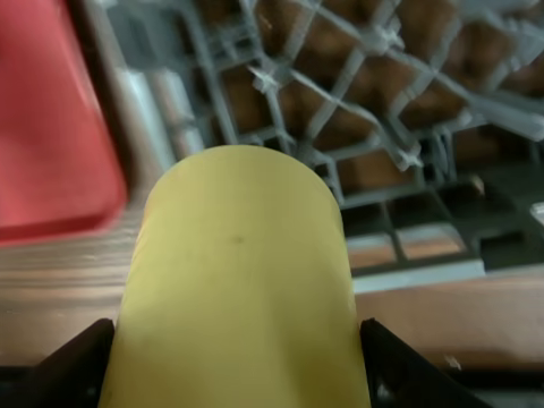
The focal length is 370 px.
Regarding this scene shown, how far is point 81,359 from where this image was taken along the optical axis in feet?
0.23

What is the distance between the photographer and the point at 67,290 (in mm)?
358

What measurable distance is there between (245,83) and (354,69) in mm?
72

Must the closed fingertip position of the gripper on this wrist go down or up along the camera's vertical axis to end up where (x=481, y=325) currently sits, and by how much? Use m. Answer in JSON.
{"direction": "down", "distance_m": 0.062}

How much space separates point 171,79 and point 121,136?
0.379 ft

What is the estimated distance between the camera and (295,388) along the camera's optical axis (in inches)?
2.73

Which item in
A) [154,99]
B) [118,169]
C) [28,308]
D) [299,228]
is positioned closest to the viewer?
[299,228]

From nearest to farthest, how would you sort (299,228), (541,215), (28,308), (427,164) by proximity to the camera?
1. (299,228)
2. (541,215)
3. (427,164)
4. (28,308)

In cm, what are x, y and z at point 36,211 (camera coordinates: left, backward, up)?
(22.1, -32.4, -0.7)

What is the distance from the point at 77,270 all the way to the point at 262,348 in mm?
336

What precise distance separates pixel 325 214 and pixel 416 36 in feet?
0.57

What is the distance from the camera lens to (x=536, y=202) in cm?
20.6

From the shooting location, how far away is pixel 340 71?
9.50 inches

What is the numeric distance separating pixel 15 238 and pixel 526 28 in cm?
42.9

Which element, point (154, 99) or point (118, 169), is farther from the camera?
point (118, 169)

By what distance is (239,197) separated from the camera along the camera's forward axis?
3.69 inches

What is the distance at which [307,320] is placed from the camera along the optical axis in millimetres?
79

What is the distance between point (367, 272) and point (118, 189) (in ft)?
0.70

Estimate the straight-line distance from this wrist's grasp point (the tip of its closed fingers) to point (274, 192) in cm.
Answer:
3.9

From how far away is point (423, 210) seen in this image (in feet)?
0.78

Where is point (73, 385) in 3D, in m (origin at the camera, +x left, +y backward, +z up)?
(0.038, -0.067, -0.035)

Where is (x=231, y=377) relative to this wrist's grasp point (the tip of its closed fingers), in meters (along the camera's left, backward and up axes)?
(-0.002, 0.027, 0.003)

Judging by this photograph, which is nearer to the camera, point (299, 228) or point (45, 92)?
point (299, 228)

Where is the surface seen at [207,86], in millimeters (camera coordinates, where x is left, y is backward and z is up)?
(43, -242, 78)

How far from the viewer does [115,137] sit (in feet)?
0.94

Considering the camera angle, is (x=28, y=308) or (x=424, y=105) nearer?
(x=424, y=105)

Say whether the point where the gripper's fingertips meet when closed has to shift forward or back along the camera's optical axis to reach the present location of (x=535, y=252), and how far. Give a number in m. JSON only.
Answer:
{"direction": "forward", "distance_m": 0.086}
